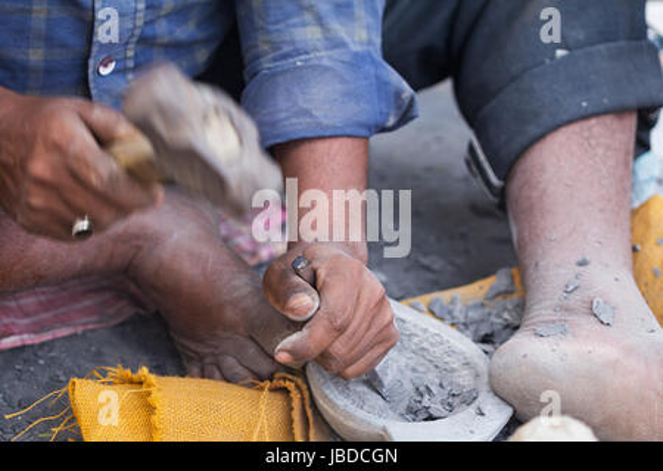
- Not the length, the width: how wide is the stone bowl seen at 407,381? (Unit: centimeters)
- 16.1 cm
